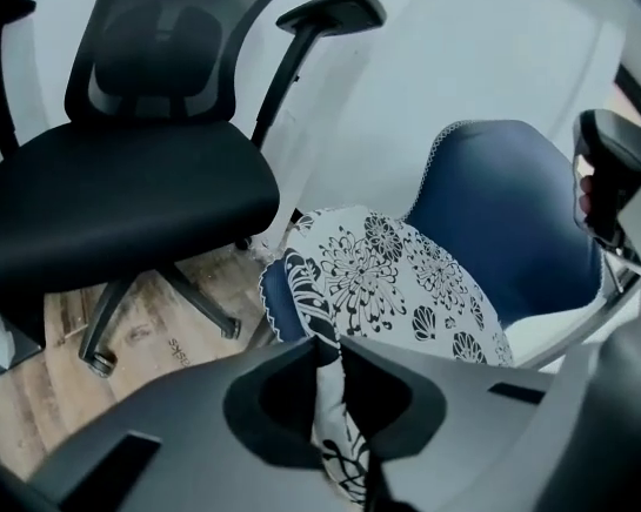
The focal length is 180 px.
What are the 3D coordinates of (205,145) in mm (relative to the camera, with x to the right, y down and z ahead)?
(-220, -207, 267)

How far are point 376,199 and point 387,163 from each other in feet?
0.457

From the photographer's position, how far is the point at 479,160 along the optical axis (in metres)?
0.245

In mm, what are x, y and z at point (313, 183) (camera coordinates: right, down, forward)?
(-34, -342, 799)

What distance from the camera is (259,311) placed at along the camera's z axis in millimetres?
613

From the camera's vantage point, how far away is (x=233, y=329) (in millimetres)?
542

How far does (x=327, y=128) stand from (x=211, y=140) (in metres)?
0.337

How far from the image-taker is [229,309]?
1.911ft

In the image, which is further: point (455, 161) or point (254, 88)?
point (254, 88)

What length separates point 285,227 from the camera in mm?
730

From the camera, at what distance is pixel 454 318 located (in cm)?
20.7

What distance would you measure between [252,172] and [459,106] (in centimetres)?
63.6

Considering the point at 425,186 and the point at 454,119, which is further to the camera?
the point at 454,119

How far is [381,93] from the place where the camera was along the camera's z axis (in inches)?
18.48

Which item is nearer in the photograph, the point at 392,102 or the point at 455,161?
the point at 455,161

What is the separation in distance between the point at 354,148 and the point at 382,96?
222mm

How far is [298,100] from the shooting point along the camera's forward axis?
1.455 ft

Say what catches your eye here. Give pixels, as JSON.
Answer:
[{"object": "cushion", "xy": [384, 281]}, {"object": "black office chair", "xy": [113, 193]}]
